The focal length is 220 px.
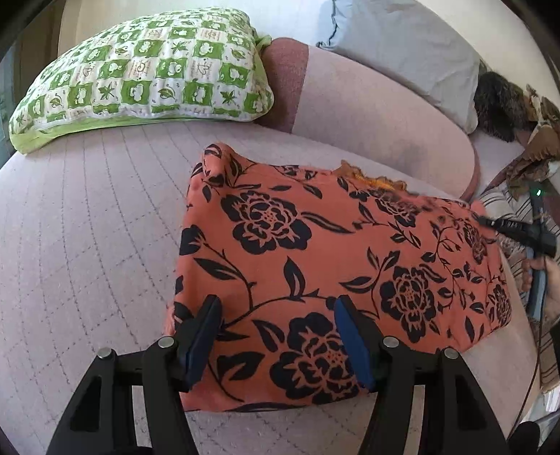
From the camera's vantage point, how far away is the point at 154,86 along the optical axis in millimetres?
238

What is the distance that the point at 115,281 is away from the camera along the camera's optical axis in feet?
0.428

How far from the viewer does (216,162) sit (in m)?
0.187

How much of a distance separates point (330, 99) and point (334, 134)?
85 millimetres

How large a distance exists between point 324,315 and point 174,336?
0.297ft

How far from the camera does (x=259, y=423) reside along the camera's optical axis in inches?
3.83

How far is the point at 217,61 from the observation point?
258 mm

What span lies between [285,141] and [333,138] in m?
0.173

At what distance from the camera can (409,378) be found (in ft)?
0.169

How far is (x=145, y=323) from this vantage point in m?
0.120

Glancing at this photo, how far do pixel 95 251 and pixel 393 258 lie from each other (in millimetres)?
264

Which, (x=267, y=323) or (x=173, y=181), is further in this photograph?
(x=173, y=181)

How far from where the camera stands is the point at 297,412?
10.8 centimetres

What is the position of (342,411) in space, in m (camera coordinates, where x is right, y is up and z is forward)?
(0.046, -0.130, 0.112)

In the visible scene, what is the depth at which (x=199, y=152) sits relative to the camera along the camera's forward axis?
265 mm

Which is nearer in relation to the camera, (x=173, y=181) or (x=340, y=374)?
(x=340, y=374)

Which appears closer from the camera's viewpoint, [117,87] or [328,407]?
[328,407]

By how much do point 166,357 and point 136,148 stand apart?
0.283m

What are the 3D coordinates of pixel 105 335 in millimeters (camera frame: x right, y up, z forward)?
(-119, -72, 102)

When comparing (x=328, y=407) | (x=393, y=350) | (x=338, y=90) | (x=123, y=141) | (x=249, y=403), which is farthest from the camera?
(x=338, y=90)

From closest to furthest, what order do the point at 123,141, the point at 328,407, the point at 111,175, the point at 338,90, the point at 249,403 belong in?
the point at 249,403
the point at 328,407
the point at 111,175
the point at 123,141
the point at 338,90

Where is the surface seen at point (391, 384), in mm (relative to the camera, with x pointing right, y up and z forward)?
(36, -49, 51)

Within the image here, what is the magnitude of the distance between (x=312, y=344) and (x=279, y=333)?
0.021 metres
